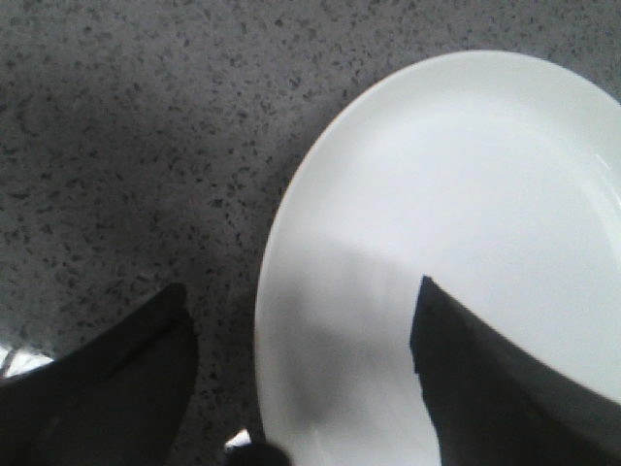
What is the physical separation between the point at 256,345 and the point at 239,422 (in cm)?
2.7

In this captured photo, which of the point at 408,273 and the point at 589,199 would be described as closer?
the point at 408,273

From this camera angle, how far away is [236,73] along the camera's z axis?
0.519 ft

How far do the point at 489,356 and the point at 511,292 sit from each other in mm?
107

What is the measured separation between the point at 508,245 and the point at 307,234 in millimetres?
84

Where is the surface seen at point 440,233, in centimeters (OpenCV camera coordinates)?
(4.7, 0.8, 17.3)

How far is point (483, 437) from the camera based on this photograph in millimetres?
81

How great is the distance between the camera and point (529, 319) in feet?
0.588

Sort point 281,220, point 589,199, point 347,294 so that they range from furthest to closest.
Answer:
point 589,199, point 347,294, point 281,220

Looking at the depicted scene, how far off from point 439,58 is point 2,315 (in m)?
0.153

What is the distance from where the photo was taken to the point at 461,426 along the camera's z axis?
0.089m

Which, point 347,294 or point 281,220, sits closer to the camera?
point 281,220

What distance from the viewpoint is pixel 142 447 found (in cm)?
8.7

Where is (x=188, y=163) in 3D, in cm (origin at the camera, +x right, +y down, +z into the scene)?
(-3.8, -1.5, 14.8)

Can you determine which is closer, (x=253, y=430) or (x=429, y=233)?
(x=253, y=430)

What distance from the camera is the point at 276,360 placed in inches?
5.41

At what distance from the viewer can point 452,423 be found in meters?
0.093

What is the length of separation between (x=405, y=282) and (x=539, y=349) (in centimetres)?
5.9

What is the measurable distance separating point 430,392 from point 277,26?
0.413 ft

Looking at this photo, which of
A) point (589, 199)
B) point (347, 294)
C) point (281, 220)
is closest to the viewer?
point (281, 220)

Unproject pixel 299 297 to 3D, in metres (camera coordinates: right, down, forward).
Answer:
(-0.004, 0.027, 0.147)

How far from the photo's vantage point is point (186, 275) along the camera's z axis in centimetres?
14.3

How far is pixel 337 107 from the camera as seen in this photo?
0.552ft
